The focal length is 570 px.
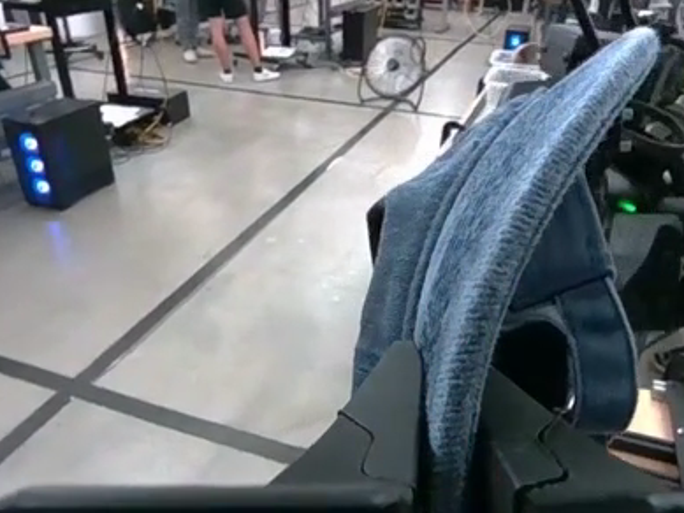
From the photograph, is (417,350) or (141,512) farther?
(417,350)

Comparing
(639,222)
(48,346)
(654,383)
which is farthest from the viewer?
(48,346)

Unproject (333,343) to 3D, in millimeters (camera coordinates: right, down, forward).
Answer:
(-30, 341, 2229)

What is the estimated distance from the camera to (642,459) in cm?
65.5

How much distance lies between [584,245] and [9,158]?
12.572ft

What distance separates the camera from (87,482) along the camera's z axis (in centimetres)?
167.5

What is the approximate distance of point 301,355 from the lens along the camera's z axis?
2163 millimetres

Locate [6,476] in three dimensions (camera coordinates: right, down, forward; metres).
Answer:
(-0.971, 0.642, 1.700)

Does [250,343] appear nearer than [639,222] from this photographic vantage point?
No

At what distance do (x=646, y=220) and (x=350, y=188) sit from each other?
10.846 feet

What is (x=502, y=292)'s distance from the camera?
0.247 feet

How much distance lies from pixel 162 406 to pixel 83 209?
5.608 ft

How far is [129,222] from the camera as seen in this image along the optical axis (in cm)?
311.9

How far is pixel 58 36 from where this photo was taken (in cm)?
350.3

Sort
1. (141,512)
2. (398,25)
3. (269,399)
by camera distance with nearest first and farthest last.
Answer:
(141,512) → (269,399) → (398,25)

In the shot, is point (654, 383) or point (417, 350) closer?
point (417, 350)

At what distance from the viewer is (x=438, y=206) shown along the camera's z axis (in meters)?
0.12

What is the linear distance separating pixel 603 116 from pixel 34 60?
12.873ft

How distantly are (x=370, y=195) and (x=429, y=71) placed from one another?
107.67 inches

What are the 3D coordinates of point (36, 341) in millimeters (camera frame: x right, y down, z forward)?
(-1160, 327, 2245)

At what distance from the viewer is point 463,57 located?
19.062 feet

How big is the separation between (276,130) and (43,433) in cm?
308.1

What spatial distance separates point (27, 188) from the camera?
10.542 feet
